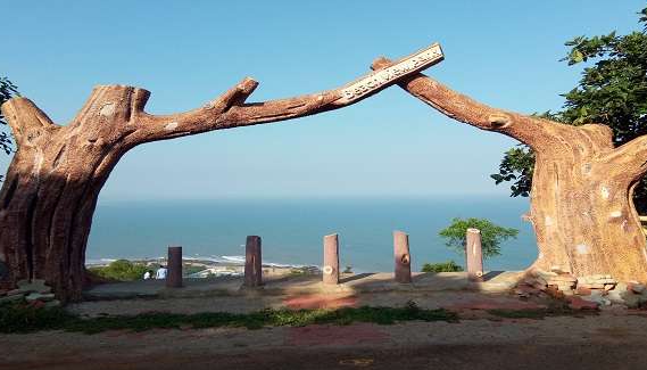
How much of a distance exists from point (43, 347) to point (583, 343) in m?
8.89

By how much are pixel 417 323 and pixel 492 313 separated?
1.82m

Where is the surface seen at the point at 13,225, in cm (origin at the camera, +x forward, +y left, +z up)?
(1131, 679, -89)

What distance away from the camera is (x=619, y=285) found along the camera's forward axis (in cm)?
1113

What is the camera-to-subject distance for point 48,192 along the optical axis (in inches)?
450

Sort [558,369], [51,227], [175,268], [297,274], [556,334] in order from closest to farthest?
[558,369], [556,334], [51,227], [175,268], [297,274]

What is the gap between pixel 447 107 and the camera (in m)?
12.6

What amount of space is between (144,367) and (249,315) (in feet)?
10.9

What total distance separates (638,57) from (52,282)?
17.3 m

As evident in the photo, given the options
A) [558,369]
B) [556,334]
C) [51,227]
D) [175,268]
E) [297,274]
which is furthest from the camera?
[297,274]

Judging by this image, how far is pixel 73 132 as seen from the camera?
11732 millimetres

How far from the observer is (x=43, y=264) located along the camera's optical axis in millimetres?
11524

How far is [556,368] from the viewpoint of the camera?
6922 mm

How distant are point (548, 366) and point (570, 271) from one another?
568cm

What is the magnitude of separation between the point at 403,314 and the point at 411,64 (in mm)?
5956

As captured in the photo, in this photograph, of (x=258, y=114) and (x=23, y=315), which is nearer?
(x=23, y=315)

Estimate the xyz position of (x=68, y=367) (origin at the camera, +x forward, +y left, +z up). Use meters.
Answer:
(7.54, 3.69, -2.64)

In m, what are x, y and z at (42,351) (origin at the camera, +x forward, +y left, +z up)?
(8.46, 4.57, -2.70)

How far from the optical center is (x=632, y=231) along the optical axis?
37.7ft

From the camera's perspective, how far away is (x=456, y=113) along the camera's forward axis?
12599 mm

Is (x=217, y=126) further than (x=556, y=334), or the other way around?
(x=217, y=126)

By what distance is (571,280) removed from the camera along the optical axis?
1147cm
